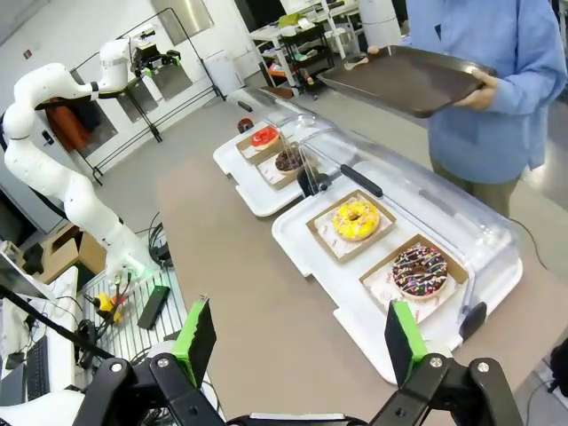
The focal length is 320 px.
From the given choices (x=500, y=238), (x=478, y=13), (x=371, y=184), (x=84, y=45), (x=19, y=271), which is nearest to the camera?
(x=500, y=238)

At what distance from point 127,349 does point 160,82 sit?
3761 millimetres

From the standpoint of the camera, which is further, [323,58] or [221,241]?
[323,58]

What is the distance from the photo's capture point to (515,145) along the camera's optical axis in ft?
1.973

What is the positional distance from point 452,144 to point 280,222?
0.478 meters

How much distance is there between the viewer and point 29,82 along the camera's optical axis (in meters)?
0.634

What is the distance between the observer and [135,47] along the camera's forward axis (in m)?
0.821

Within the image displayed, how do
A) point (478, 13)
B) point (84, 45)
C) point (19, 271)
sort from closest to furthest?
point (478, 13)
point (19, 271)
point (84, 45)

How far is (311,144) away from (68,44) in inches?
157.64

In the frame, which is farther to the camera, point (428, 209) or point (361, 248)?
point (361, 248)

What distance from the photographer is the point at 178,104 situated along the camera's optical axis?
13.013ft

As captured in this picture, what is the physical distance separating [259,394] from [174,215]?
2.100 ft

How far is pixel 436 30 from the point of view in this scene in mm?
599

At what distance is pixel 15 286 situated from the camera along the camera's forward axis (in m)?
0.882

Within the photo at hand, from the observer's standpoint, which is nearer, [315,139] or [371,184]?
[371,184]

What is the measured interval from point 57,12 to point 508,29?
4.343m

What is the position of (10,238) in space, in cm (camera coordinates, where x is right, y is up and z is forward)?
(-383.6, -24.4, 330.5)

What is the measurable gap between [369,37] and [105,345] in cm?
349.3

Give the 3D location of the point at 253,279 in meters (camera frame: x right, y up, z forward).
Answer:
(-0.069, -0.125, 0.683)

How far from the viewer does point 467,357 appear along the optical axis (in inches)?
16.14

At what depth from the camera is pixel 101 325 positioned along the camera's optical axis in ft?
3.041

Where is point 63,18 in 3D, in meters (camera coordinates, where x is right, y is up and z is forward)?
(-2.658, 2.427, 2.621)

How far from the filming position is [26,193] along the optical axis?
309.2 centimetres
